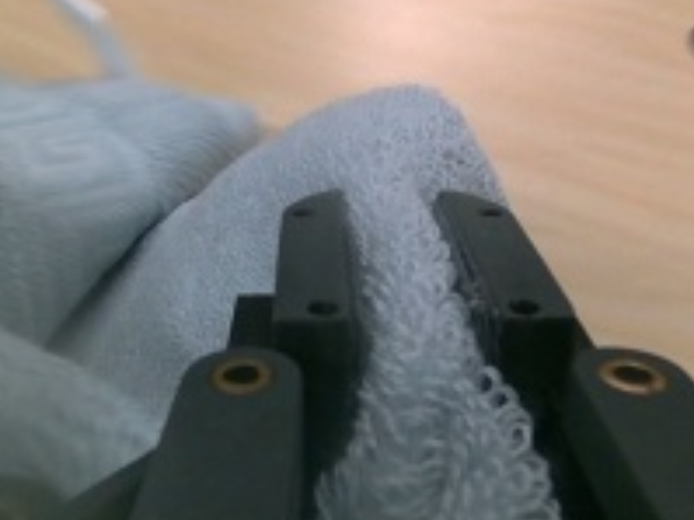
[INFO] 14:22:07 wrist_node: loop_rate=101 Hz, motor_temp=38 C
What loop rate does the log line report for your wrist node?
101 Hz
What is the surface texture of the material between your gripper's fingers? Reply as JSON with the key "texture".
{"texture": "looped and fluffy"}
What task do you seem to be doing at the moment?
I seem to be gripping a piece of cloth, perhaps to pick it up or fold it.
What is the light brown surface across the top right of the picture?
A wooden-looking tabletop
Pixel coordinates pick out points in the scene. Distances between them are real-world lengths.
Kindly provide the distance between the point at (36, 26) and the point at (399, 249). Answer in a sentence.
The segment joining the point at (36, 26) and the point at (399, 249) has a length of 15.6 inches.
